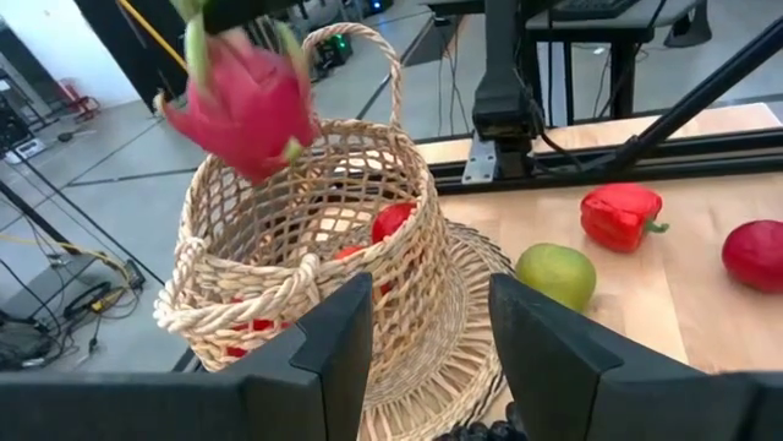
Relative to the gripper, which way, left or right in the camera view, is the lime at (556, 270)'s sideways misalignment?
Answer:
right
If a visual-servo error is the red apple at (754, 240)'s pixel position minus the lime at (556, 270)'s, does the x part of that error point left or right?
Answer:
right
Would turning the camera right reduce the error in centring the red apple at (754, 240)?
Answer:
yes
